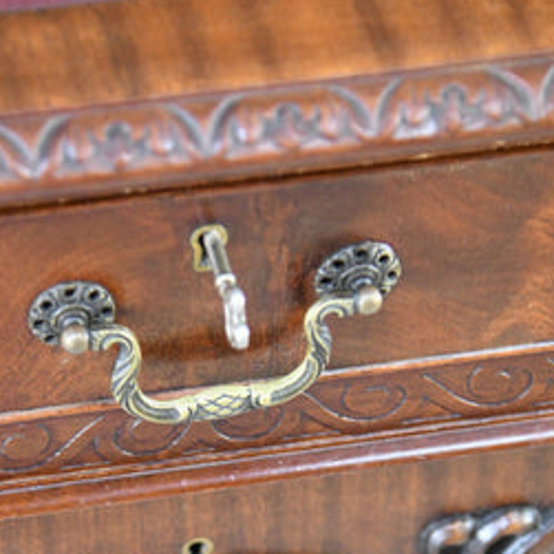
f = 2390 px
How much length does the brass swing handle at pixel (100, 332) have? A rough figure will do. Measured end to end, the brass swing handle at pixel (100, 332) is approximately 118 mm.
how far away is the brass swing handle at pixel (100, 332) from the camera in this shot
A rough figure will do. The distance from the camera to the brass swing handle at pixel (100, 332) comes out to 814 mm.
